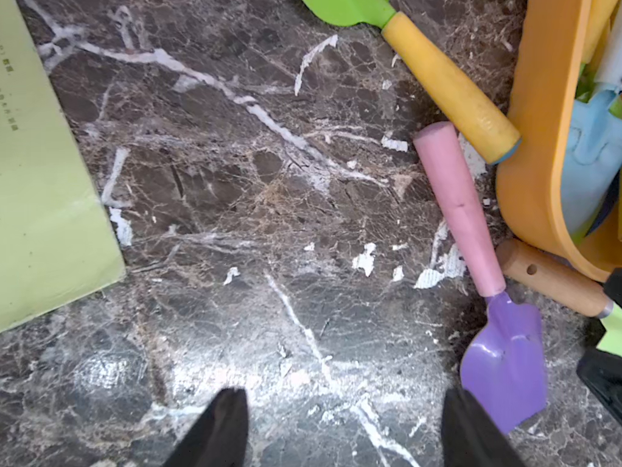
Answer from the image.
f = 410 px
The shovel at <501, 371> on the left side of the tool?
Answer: nope
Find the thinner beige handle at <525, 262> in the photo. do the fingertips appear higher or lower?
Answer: lower
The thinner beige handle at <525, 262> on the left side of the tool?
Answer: nope
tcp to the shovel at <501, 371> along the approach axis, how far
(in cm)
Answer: 11.2 centimetres
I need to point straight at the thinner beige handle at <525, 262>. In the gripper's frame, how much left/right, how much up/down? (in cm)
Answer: 11.6 centimetres right; 7.4 centimetres down
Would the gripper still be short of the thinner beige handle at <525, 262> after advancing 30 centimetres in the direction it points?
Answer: nope
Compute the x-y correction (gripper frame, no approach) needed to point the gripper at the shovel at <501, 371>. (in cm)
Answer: 9.7 centimetres right; 12.5 centimetres down
